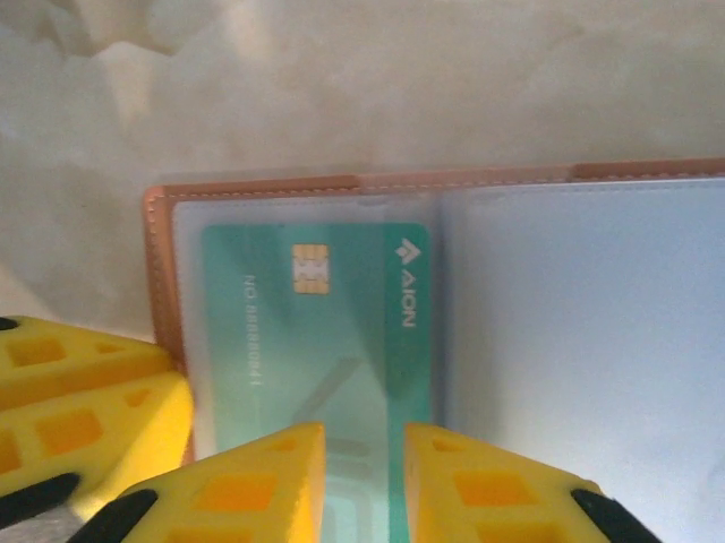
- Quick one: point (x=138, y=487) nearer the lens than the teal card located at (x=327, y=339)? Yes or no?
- Yes
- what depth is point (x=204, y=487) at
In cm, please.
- 7 cm
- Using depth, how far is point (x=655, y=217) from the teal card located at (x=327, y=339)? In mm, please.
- 69 mm
